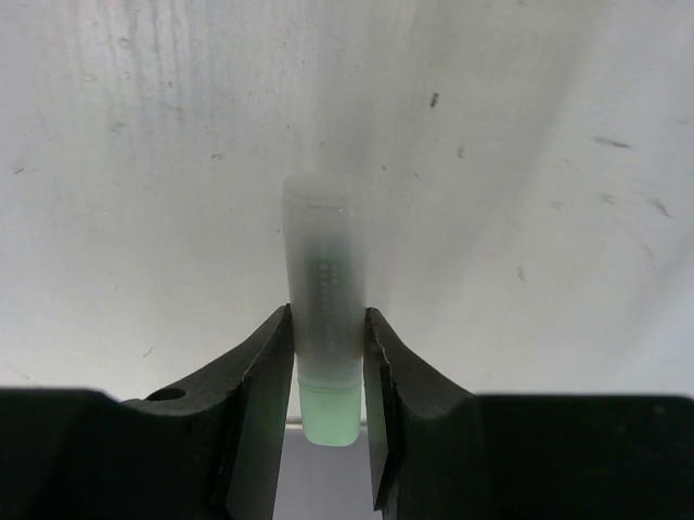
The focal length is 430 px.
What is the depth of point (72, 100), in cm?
13.0
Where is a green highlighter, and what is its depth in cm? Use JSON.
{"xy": [322, 294], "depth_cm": 14.0}
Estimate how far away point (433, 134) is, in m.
0.148
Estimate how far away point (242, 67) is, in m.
0.129
